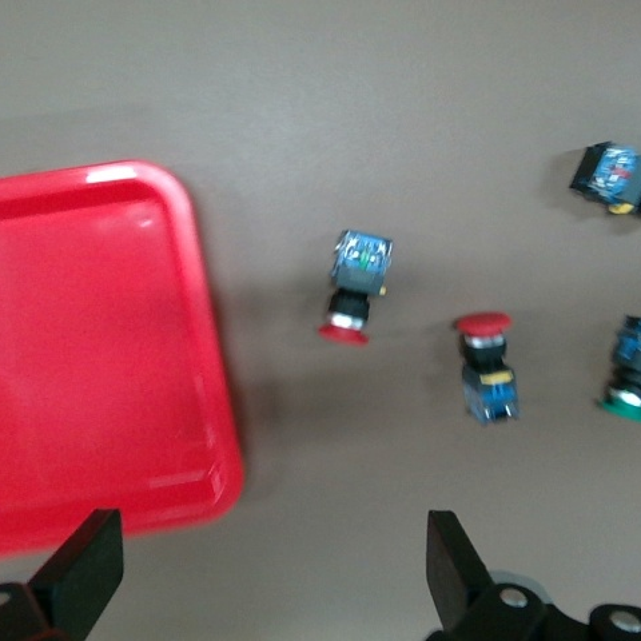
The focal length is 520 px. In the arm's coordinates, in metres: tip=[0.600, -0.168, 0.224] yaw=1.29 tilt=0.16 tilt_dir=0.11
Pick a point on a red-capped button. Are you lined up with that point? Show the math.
Red-capped button: pixel (486, 323)
Spot straight below the gripper: (275, 335)
Gap right in the image ≈ 0.157 m
Gap up in the image ≈ 0.008 m
Image right, in the arm's axes = (cos(yaw), sin(yaw)) = (cos(1.29), sin(1.29)) = (0.277, 0.961)
Image up, in the arm's axes = (-sin(yaw), cos(yaw)) = (-0.961, 0.277)
Move = gap right × image right + gap up × image up = 0.157 × (0.277, 0.961) + 0.008 × (-0.961, 0.277) = (0.036, 0.153) m
Target = tip + move = (0.600, -0.168) + (0.036, 0.153) = (0.636, -0.015) m
Length of the move = √(0.036² + 0.153²) = 0.157 m
Lined up (within 0.02 m)? 0.157 ≥ 0.02, so no
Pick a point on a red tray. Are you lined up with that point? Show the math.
Red tray: pixel (54, 387)
Spot straight below the gripper: (275, 335)
Gap right in the image ≈ -0.168 m
Gap up in the image ≈ -0.035 m
Image right, in the arm's axes = (cos(yaw), sin(yaw)) = (cos(1.29), sin(1.29)) = (0.277, 0.961)
Image up, in the arm's axes = (-sin(yaw), cos(yaw)) = (-0.961, 0.277)
Move = gap right × image right + gap up × image up = -0.168 × (0.277, 0.961) + (-0.035) × (-0.961, 0.277) = (-0.013, -0.171) m
Target = tip + move = (0.600, -0.168) + (-0.013, -0.171) = (0.587, -0.339) m
Length of the move = √((-0.013)² + (-0.171)²) = 0.171 m
Lined up (within 0.02 m)? 0.171 ≥ 0.02, so no
